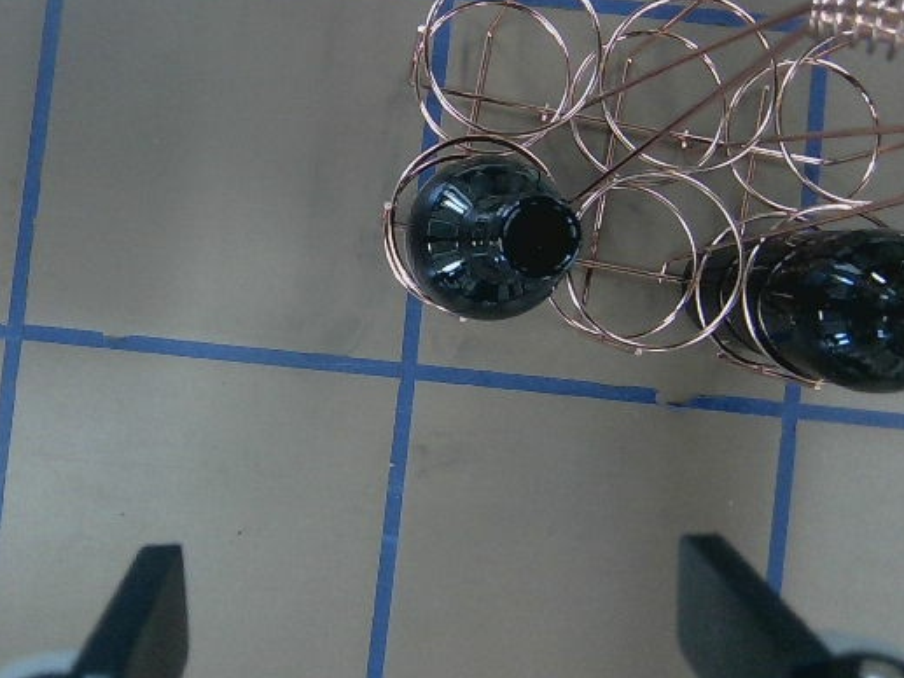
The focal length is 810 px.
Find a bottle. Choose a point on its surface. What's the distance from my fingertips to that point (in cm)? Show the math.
Where the fingertips would meet: at (427, 558), depth ≈ 16.0 cm
Bottle: at (492, 229), depth ≈ 25.8 cm
Forward = object depth − fingertip depth = 25.8 − 16.0 = 9.8 cm
Right of the fingertips ≈ 2.7 cm
Down from the fingertips ≈ -6.8 cm
Distance = √(forward² + right² + down²) = √(9.8² + 2.7² + (-6.8)²) = 12.2 cm
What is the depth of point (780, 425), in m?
0.497
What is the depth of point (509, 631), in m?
0.495
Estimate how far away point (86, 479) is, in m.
0.498
